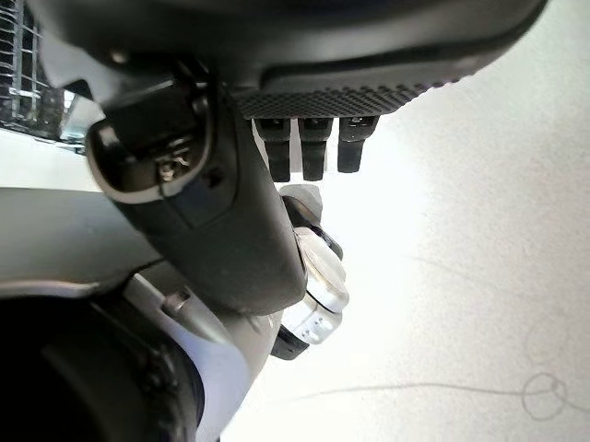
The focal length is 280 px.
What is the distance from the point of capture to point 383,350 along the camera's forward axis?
60.0cm

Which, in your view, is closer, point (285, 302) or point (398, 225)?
point (285, 302)

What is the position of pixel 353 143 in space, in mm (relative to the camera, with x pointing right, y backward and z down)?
(32, -155, -47)

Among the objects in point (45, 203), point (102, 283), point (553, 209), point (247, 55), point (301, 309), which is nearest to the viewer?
point (247, 55)

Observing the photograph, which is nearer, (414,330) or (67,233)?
(67,233)

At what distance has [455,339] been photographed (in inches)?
22.78

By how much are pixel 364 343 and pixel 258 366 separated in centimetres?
55.1

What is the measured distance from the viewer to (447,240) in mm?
576

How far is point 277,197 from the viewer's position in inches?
3.55

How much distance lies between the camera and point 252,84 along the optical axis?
6.3cm

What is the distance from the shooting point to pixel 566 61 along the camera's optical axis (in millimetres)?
548

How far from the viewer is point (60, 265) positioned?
7.8 centimetres

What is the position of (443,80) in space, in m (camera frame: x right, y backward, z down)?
(0.035, -0.066, -0.035)

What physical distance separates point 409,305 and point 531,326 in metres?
0.236

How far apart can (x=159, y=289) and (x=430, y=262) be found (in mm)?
593

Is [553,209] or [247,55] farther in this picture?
[553,209]

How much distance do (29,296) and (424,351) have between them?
26.16 inches

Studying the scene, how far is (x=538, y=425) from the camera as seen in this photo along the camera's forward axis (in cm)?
56.2

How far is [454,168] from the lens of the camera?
572mm

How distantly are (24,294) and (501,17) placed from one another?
0.116 metres

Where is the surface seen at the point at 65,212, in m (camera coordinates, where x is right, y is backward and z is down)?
(-0.092, -0.112, -0.007)

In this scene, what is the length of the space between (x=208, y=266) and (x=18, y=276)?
45 mm

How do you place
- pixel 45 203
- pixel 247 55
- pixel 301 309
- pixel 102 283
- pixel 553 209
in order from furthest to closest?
pixel 553 209 > pixel 301 309 > pixel 45 203 > pixel 102 283 > pixel 247 55
